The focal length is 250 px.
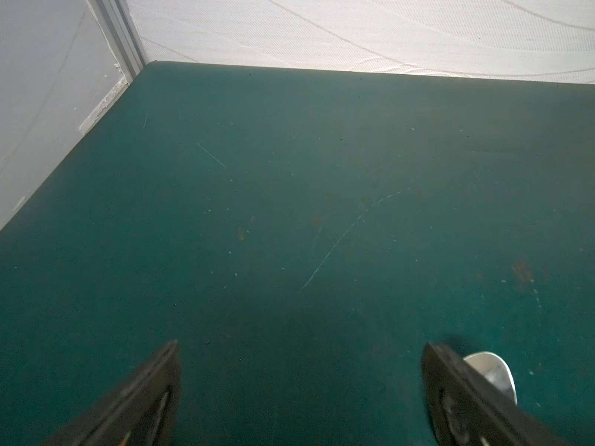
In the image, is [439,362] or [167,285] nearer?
[439,362]

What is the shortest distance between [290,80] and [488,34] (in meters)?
0.28

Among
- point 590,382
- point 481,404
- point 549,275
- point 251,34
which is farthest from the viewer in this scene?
point 251,34

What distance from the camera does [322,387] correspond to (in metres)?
0.14

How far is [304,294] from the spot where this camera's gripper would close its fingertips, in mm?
76

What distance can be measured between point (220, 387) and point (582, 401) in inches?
7.90

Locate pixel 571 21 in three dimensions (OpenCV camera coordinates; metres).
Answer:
(0.365, -0.251, 0.313)

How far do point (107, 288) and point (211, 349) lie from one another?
87 mm

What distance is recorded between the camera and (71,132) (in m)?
0.31

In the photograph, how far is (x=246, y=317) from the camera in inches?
6.46

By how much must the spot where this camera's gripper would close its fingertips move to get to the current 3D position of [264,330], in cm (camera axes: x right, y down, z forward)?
(-2.4, 1.5, 6.3)

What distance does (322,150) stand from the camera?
259 millimetres

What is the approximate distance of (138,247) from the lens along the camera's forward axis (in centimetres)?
19.6

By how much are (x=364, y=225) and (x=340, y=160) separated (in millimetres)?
78

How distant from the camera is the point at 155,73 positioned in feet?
1.20

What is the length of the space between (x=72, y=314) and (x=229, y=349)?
0.350 ft

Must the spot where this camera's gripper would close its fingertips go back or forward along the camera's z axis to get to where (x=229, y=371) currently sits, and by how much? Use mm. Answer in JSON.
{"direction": "forward", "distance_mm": 51}

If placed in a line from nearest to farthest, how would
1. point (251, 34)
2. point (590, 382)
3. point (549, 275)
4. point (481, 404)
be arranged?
point (481, 404)
point (590, 382)
point (549, 275)
point (251, 34)

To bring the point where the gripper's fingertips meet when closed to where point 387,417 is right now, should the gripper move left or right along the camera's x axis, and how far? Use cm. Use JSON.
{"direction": "right", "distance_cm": 4.4}

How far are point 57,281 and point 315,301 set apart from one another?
181 mm

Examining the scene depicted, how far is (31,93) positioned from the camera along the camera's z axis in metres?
0.28

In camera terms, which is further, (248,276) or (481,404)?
(248,276)

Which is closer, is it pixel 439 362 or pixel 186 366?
pixel 439 362

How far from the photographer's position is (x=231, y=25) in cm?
34.2

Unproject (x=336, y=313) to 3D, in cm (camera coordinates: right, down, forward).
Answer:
(2.6, 5.6, 16.4)

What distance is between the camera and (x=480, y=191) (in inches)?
8.78

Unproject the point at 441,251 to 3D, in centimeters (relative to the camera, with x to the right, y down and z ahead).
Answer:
(11.2, 2.0, 18.9)
